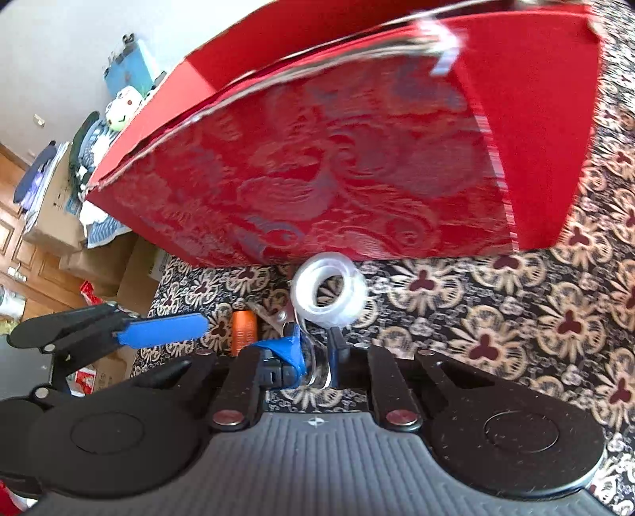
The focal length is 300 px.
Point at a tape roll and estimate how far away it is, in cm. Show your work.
Location: (347, 307)
Opposite edges: (296, 273), (364, 306)
Size in pixels = sqrt((364 - 296)^2 + (306 - 273)^2) = 76 px
Physical size: about 4.3 cm
Distance from the camera = focal length * physical size / size in pixels = 300 * 4.3 / 76 = 17.0 cm
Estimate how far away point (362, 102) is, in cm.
7.5
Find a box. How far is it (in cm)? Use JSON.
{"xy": [62, 230], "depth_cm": 74.9}
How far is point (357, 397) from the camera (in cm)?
14.2
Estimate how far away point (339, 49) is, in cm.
6.1
